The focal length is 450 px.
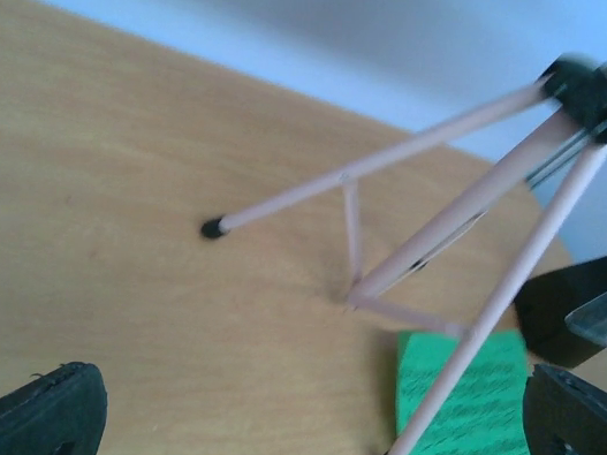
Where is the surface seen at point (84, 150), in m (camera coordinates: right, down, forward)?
(-0.204, -0.072, 0.421)

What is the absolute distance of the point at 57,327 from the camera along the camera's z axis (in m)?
0.320

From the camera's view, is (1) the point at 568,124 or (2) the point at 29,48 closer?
(1) the point at 568,124

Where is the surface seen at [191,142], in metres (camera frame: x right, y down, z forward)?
(-0.123, -0.094, 0.499)

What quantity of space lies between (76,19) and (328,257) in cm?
40.2

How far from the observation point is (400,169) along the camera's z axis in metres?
0.687

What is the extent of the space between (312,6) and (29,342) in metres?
0.491

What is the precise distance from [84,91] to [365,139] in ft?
1.278

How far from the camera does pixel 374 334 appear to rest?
46.4 cm

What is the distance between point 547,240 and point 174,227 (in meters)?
0.307

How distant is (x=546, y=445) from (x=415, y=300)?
1.483ft

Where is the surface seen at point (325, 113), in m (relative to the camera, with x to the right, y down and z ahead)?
(0.033, -0.171, 0.675)

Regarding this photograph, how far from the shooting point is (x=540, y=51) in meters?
0.691

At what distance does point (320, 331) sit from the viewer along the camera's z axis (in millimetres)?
433

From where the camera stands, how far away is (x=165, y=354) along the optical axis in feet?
1.137

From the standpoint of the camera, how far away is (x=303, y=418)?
37.0 centimetres

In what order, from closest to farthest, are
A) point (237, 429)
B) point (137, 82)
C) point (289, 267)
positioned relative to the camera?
point (237, 429) < point (289, 267) < point (137, 82)

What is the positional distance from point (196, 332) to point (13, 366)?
0.417 feet

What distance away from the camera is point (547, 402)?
8.4 centimetres

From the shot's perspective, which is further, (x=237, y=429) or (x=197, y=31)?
(x=197, y=31)

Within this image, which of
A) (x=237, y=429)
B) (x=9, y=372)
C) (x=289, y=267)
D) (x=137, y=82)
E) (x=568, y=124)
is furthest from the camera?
(x=137, y=82)

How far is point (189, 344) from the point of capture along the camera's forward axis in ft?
1.182

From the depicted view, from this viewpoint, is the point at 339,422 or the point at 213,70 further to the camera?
the point at 213,70
